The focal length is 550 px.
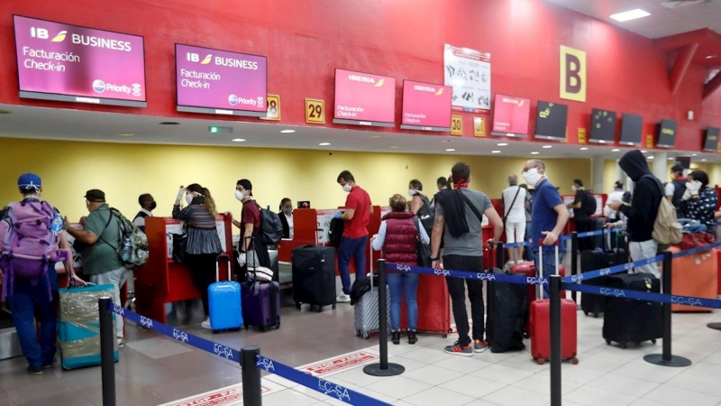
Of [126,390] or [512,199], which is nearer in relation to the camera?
[126,390]

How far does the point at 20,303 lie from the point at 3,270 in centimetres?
32

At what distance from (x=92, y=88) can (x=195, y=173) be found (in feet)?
17.4

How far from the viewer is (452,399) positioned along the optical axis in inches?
148

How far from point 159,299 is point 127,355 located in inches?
44.4

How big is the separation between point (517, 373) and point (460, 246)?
1.12 meters

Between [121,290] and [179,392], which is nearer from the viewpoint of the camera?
[179,392]

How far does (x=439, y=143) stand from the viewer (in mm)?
10336

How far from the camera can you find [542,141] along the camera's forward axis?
1057 cm

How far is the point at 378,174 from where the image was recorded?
1325 cm

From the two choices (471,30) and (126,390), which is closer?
(126,390)

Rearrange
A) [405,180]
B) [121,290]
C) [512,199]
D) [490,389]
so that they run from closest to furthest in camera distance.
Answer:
1. [490,389]
2. [121,290]
3. [512,199]
4. [405,180]

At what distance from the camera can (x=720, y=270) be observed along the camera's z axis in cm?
687

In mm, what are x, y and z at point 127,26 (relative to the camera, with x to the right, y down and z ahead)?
(-2278, -1723, 5340)

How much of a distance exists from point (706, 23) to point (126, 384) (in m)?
13.9

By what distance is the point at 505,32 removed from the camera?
9.70 m

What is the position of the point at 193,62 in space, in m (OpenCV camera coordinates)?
(-1.76, -1.47, 5.73)

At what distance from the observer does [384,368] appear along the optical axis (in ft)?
14.2

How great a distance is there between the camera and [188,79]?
224 inches

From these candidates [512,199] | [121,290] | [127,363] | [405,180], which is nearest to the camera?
[127,363]

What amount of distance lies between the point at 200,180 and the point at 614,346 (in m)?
7.74

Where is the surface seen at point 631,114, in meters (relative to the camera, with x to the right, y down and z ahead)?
(6.27, -2.05, 12.63)

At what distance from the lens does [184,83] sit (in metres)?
5.66
